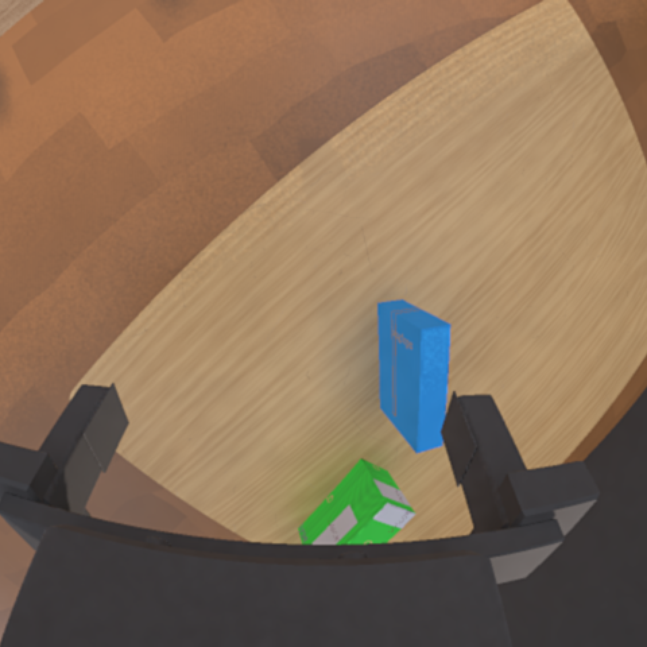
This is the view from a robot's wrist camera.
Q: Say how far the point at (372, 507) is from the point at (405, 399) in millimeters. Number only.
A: 65
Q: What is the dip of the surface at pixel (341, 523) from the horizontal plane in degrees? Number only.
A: 90
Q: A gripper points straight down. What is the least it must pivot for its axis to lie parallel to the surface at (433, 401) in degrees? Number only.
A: 90
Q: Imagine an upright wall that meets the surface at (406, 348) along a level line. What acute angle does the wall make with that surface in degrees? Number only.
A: 0
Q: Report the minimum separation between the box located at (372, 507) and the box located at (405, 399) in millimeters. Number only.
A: 35
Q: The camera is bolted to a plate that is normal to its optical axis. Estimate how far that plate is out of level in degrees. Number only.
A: 22
